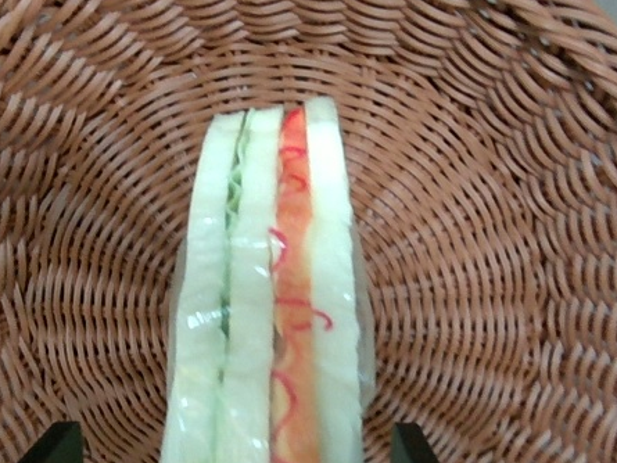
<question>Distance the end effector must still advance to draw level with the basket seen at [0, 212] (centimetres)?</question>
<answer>6.1 centimetres.</answer>
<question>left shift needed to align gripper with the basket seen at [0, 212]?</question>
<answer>Yes.</answer>
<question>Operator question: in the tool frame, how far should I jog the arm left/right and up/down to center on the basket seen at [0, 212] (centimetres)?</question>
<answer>9.9 centimetres left, then 6.2 centimetres up.</answer>
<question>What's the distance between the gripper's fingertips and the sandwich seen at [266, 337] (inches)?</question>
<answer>1.6 inches.</answer>
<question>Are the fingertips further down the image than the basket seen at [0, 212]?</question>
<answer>Yes.</answer>
